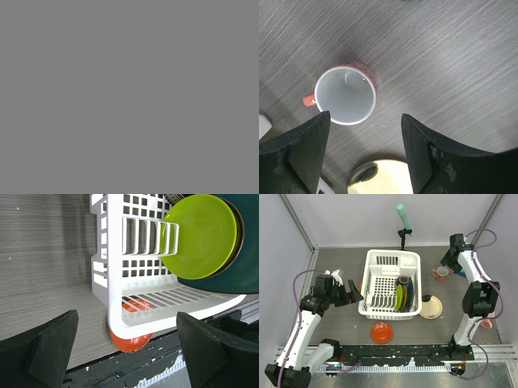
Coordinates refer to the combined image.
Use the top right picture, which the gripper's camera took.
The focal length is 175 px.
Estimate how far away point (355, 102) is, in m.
0.245
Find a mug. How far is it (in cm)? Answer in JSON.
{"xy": [345, 95], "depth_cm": 26.1}
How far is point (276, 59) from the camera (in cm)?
27.8
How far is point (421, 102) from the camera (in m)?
0.278
